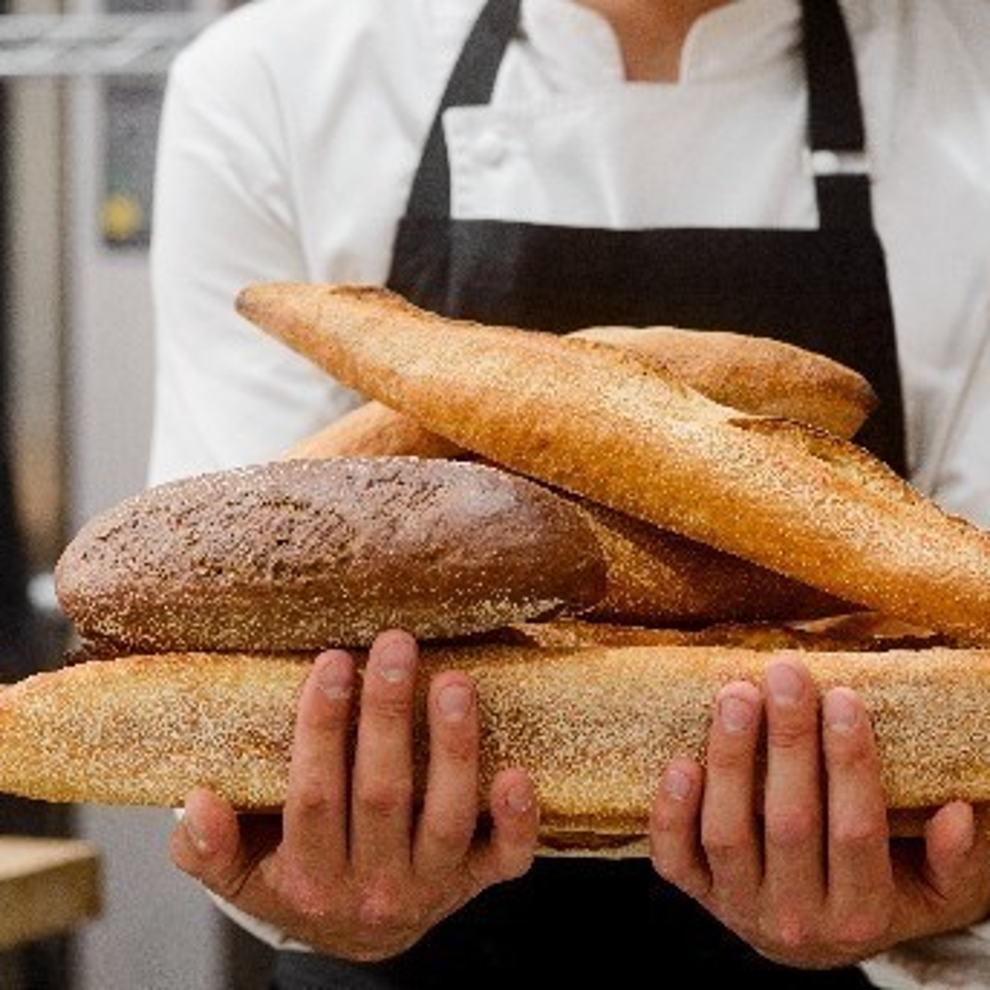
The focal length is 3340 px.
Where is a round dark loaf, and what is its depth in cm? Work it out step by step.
Position in the image: (327, 555)
Edge pixels: (56, 572), (593, 544)
Size in the image = √((593 - 56)² + (572 - 544)²) = 538 px
True size ≈ 24.2 cm
Depth = focal length × true size / size in the image = 3340 × 24.2 / 538 = 150.2 cm
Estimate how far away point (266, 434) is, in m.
2.06
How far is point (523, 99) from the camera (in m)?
2.08
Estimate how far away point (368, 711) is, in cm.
151.7
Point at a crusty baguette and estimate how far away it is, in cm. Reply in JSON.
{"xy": [688, 466], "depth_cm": 154.2}
